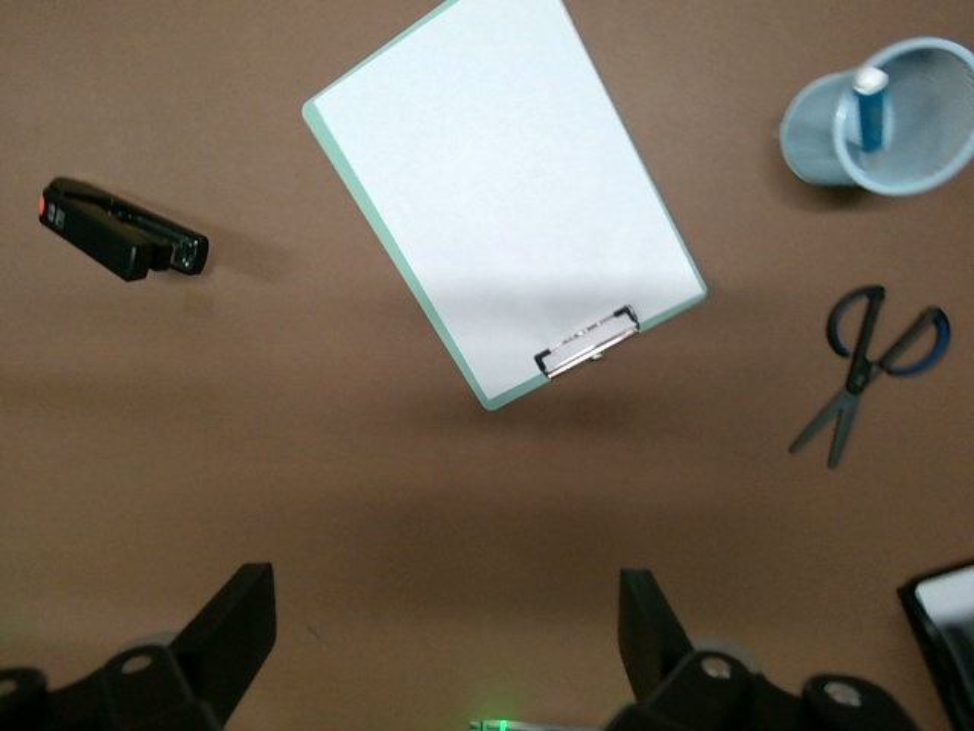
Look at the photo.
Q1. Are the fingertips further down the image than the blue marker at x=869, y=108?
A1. yes

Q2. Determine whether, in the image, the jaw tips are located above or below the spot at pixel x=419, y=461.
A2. below

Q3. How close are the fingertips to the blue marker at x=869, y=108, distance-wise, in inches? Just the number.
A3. 15.4

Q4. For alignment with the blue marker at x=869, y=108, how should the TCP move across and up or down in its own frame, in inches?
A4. 9.9 to the right / 7.8 up

